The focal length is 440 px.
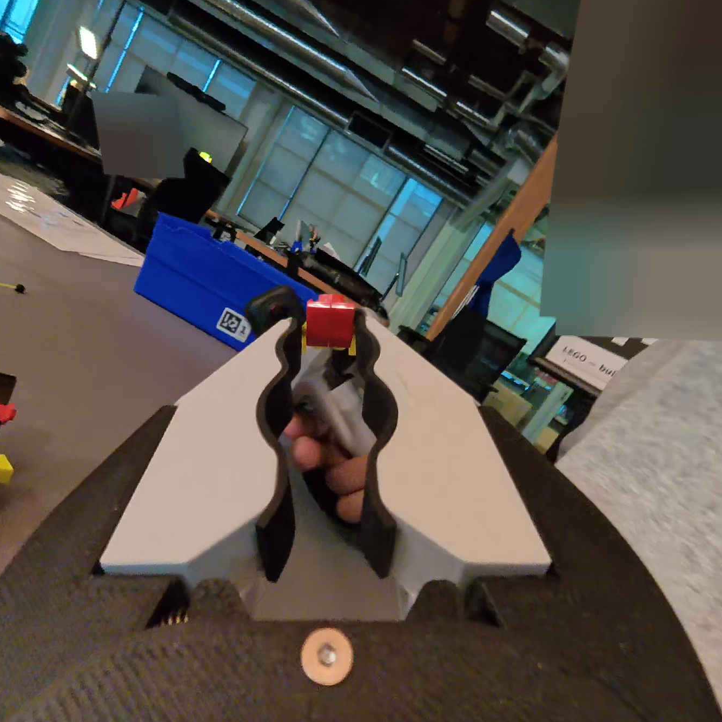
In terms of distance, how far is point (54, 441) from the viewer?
0.730 ft

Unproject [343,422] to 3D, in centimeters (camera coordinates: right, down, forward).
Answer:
(-1.0, 3.6, 24.9)

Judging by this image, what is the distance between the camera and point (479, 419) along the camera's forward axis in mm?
92

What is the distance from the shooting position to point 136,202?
314.2 centimetres

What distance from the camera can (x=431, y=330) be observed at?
3.06 metres

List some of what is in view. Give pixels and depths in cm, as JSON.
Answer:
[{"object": "blue bin", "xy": [203, 276], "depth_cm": 52.1}, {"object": "grey table", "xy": [57, 346], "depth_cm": 30.7}]

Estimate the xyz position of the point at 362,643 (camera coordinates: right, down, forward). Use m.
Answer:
(0.000, 0.034, 0.052)

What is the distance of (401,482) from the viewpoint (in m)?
0.08

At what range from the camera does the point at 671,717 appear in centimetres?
5.1

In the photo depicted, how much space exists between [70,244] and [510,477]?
2.137 ft

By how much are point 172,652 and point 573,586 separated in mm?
53

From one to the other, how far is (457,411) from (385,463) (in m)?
0.02

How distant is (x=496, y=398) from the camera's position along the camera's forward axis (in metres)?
4.26

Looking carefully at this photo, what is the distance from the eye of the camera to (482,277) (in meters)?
2.87
